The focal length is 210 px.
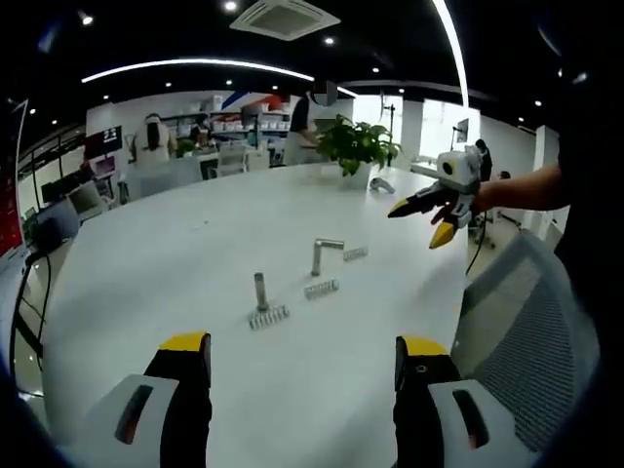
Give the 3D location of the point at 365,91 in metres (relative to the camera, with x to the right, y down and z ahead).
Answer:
(1.543, -4.209, 4.491)

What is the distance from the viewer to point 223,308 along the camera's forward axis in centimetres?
25.6

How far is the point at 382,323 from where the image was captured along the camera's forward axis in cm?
24.6

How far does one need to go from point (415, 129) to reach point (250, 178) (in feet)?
16.517

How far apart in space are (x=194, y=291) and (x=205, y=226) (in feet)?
0.829

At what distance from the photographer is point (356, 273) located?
343mm

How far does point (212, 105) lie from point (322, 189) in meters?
4.735

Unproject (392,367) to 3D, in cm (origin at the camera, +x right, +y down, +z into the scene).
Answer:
(9.2, 14.0, 18.6)

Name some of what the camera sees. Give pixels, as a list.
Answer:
- grey mesh chair (526,332)

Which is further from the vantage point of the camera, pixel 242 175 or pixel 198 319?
pixel 242 175

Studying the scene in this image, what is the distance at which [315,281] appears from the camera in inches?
12.65

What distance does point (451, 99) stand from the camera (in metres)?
3.206

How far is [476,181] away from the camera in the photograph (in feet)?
0.840

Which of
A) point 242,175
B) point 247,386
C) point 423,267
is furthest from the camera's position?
point 242,175

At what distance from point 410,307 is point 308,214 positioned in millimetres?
383

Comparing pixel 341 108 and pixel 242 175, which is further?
pixel 341 108

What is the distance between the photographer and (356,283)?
319mm

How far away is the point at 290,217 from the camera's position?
545 mm
